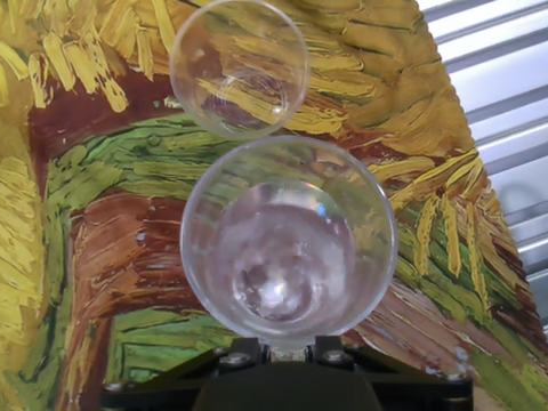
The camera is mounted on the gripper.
**Question:** How far does the camera sit from the spot at pixel [146, 225], in centimetres? Number only.
**Answer:** 36.7

**Question:** If you measured from the camera, would the spot at pixel [425, 288] or the spot at pixel [298, 299] be closer?
**Answer:** spot at pixel [298, 299]

**Question:** Guess how far the spot at pixel [102, 241] is from the lens. Measure in centimetres. Number only.
**Answer:** 36.7

